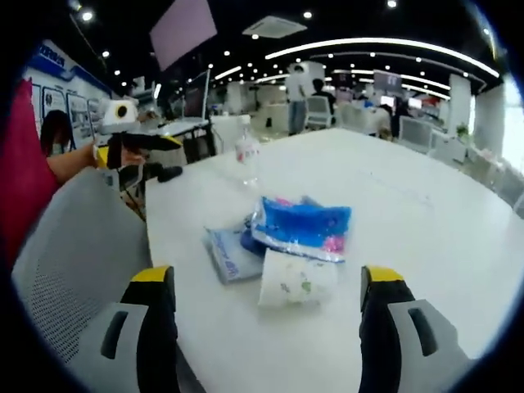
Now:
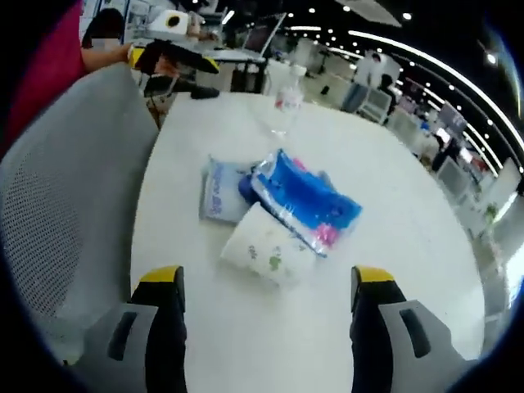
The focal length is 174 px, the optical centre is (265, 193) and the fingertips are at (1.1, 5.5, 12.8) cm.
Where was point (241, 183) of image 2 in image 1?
[242, 241]
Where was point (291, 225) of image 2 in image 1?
[302, 252]
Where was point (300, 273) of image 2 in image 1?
[330, 285]
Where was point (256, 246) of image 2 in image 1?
[285, 281]
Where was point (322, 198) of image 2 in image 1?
[315, 218]
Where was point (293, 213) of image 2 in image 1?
[299, 242]
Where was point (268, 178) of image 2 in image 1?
[265, 225]
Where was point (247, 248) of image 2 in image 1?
[280, 286]
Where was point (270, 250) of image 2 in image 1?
[297, 279]
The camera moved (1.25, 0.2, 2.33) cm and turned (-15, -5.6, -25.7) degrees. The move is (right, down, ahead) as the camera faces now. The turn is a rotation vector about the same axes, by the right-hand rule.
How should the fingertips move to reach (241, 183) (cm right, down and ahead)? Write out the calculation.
In image 1: (242, 241)
Lens distortion: too large to triangulate
Depth ≈ 26.3 cm
Right of the camera = (x − centre x) × depth / focal length = (241 − 265) × 26.3 / 174 = -3.6 cm
Down from the camera = (y − centre y) × depth / focal length = (183 − 193) × 26.3 / 174 = -1.5 cm
Offset = (right, down, depth) − fingertips = (-3.6, -1.5, 26.3) − (1.1, 5.5, 12.8) = (-4.7, -7.0, 13.5) cm
Would the fingertips close on that exact spot? no
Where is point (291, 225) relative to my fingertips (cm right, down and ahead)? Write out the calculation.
In image 1: (302, 252)
Lens distortion: small
Without the rotation = (302, 252) rotated by (15, 5.6, 25.7) degrees = (298, 220)
Disparity in x = 298 − 291 = 7 px, too small to triangulate
Depth ≈ 19.5 cm
Right of the camera = (x − centre x) × depth / focal length = (291 − 265) × 19.5 / 174 = 2.9 cm
Down from the camera = (y − centre y) × depth / focal length = (225 − 193) × 19.5 / 174 = 3.6 cm
Offset = (right, down, depth) − fingertips = (2.9, 3.6, 19.5) − (1.1, 5.5, 12.8) = (1.8, -1.9, 6.7) cm
Would the fingertips close on that exact spot? no
